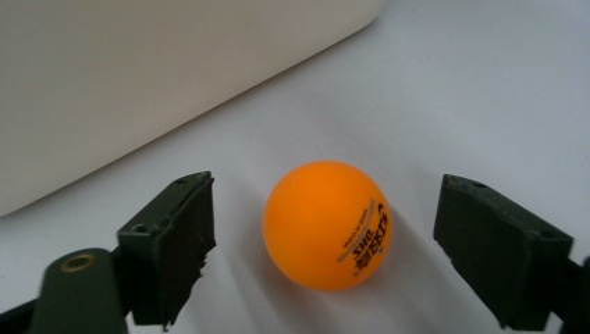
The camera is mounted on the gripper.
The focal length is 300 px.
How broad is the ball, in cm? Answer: 4 cm.
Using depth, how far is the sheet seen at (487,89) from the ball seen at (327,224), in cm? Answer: 13 cm.
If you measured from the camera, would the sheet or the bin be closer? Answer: The bin.
